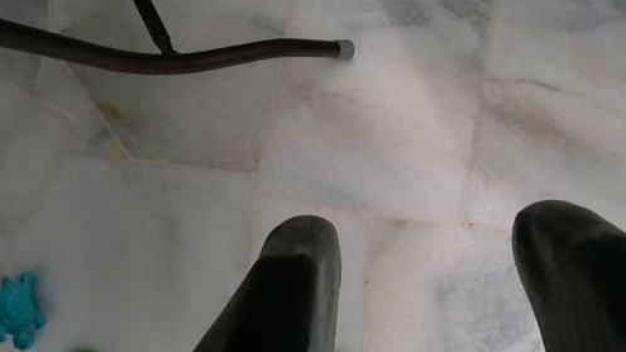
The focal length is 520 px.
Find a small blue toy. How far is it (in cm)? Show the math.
Position in the image: (13, 310)
Endpoints: (5, 276), (24, 349)
Size in pixels = √((24 − 5)² + (349 − 276)²) = 75 px
True size ≈ 9.4 cm
Distance = focal length × true size / size in pixels = 520 × 9.4 / 75 = 65.2 cm
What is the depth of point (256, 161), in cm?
67.2
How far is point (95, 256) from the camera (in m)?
0.653
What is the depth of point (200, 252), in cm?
65.6
